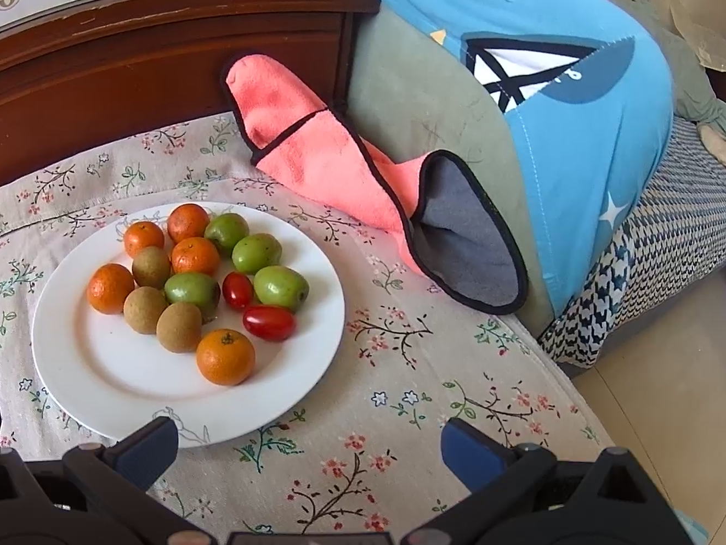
Operator: With the red cherry tomato @ (x=273, y=324) as the reference, is the white plate @ (x=108, y=376) to its left or right in the image?
Robot: left
Operator: Which way in the image, up or down, should the robot move the tangerine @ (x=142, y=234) to put it at the white plate @ (x=108, y=376)?
Robot: down
Operator: I need the white plate @ (x=108, y=376) at the orange @ (x=224, y=353). Do I move it left or right in the picture?
Robot: right
Operator: Is the gripper opening of 5 cm too narrow to fit around the red cherry tomato @ (x=273, y=324)? Yes or no?
Robot: No
Operator: With the red cherry tomato @ (x=273, y=324) as the goal, is the required motion of the tangerine to the left or to the right in the image?
Robot: right
Operator: which way does the tangerine move in the image to get to the red cherry tomato @ (x=273, y=324), up or down?
Robot: down
Operator: Down or up in the picture: which way must the orange @ (x=224, y=353) go to end up at the tangerine?
Robot: up
Operator: Looking at the gripper camera image, is the orange @ (x=224, y=353) wider than 7.2 cm? Yes or no?
Robot: No
